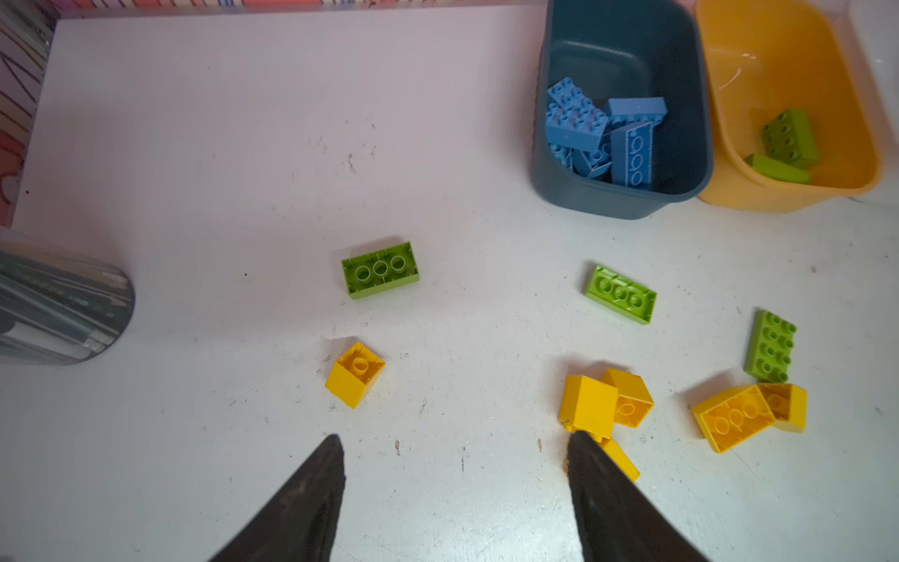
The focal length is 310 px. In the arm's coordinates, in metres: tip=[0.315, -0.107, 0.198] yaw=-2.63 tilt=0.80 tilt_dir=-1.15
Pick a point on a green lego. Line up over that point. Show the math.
Green lego: at (376, 272)
Going straight down, the gripper lands at: (430, 414)
Offset right in the picture ≈ -0.052 m
Offset up in the picture ≈ 0.114 m
Picture right, in the arm's axes = (cos(yaw), sin(yaw)) = (cos(-2.63), sin(-2.63)) = (-0.872, -0.490)
Picture up, in the arm's axes = (-sin(yaw), cos(yaw)) = (0.490, -0.872)
Move = offset right × picture right + offset up × picture up = -0.052 × (-0.872, -0.490) + 0.114 × (0.490, -0.872) = (0.101, -0.074) m
New position = tip + move = (0.315, -0.107) + (0.101, -0.074) = (0.416, -0.181) m
Length of the move = √(0.101² + (-0.074)²) = 0.125 m
Already lined up (within 0.02 m)? 0.125 ≥ 0.02, so no
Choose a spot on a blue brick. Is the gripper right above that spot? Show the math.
Blue brick: at (632, 137)
Going straight down, the gripper lands at: (430, 414)
Offset right in the picture ≈ 0.193 m
Offset up in the picture ≈ 0.236 m
Picture right, in the arm's axes = (cos(yaw), sin(yaw)) = (cos(-2.63), sin(-2.63)) = (-0.872, -0.490)
Picture up, in the arm's axes = (-sin(yaw), cos(yaw)) = (0.490, -0.872)
Move = offset right × picture right + offset up × picture up = 0.193 × (-0.872, -0.490) + 0.236 × (0.490, -0.872) = (-0.053, -0.300) m
New position = tip + move = (0.315, -0.107) + (-0.053, -0.300) = (0.262, -0.407) m
Length of the move = √((-0.053)² + (-0.300)²) = 0.305 m
Lined up (within 0.02 m)? 0.305 ≥ 0.02, so no
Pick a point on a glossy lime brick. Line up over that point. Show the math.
Glossy lime brick: at (769, 359)
Going straight down, the gripper lands at: (430, 414)
Offset right in the picture ≈ 0.323 m
Offset up in the picture ≈ 0.041 m
Picture right, in the arm's axes = (cos(yaw), sin(yaw)) = (cos(-2.63), sin(-2.63)) = (-0.872, -0.490)
Picture up, in the arm's axes = (-sin(yaw), cos(yaw)) = (0.490, -0.872)
Move = offset right × picture right + offset up × picture up = 0.323 × (-0.872, -0.490) + 0.041 × (0.490, -0.872) = (-0.262, -0.194) m
New position = tip + move = (0.315, -0.107) + (-0.262, -0.194) = (0.053, -0.301) m
Length of the move = √((-0.262)² + (-0.194)²) = 0.326 m
Already lined up (within 0.02 m)? 0.326 ≥ 0.02, so no
